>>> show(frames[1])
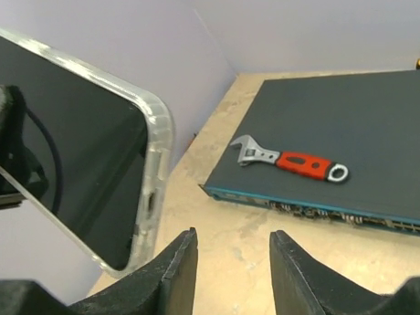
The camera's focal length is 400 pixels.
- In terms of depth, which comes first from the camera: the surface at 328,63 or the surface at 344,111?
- The surface at 344,111
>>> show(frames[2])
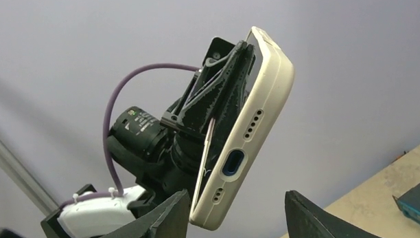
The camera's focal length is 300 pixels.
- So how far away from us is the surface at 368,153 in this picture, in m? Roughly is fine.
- 0.77 m
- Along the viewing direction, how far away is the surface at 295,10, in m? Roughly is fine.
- 0.69 m
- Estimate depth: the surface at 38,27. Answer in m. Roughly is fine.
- 0.68 m
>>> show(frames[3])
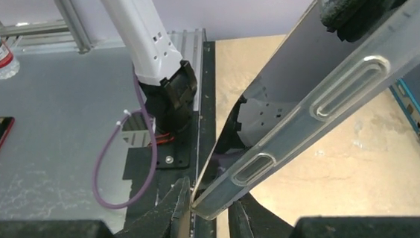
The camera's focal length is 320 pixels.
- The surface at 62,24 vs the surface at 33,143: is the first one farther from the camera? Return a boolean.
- True
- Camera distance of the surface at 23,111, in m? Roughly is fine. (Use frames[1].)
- 0.20 m
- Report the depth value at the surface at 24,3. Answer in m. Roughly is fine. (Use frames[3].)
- 0.87 m
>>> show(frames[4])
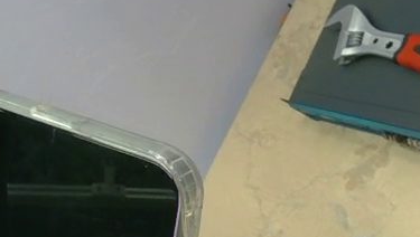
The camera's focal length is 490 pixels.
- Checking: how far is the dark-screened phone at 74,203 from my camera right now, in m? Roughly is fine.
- 0.16 m
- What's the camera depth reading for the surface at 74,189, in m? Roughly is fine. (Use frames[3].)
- 0.57 m
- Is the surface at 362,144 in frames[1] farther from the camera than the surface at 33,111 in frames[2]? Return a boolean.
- False
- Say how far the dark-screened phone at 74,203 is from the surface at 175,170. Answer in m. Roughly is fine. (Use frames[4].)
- 0.04 m
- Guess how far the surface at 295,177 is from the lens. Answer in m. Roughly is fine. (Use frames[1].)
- 0.65 m
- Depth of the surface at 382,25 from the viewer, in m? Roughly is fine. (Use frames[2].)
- 0.70 m
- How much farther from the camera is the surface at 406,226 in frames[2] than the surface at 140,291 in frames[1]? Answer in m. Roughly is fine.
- 0.47 m
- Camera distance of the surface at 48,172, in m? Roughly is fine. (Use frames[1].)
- 0.19 m
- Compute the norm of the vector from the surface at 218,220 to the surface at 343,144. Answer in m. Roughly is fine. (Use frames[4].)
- 0.23 m
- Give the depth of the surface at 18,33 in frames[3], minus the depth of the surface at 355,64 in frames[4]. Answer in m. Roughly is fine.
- 0.42 m
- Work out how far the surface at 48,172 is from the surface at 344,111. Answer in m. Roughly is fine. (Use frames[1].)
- 0.59 m
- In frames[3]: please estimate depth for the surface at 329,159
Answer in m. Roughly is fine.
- 0.55 m
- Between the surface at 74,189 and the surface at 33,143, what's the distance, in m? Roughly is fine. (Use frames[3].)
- 0.16 m
